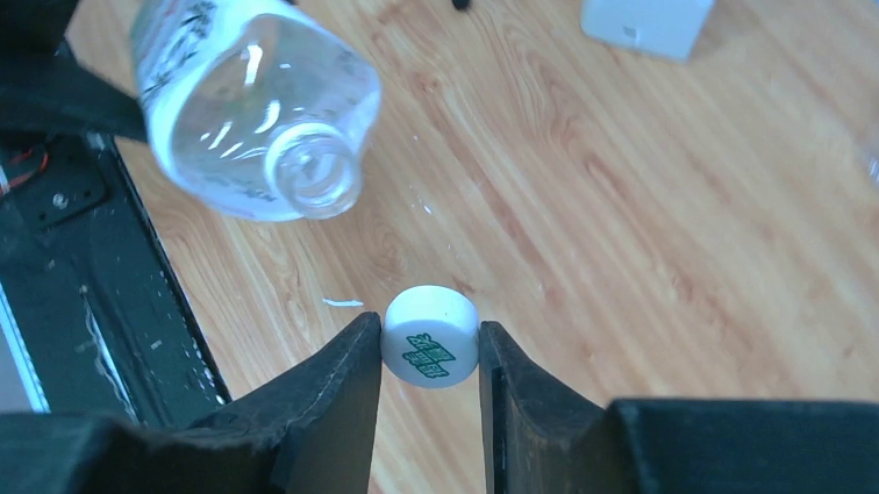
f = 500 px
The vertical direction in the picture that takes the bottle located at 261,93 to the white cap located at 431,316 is down.
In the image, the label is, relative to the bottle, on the right.
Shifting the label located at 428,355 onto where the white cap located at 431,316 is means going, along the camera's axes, 0 centimetres right, 1 centimetre up and 1 centimetre back.
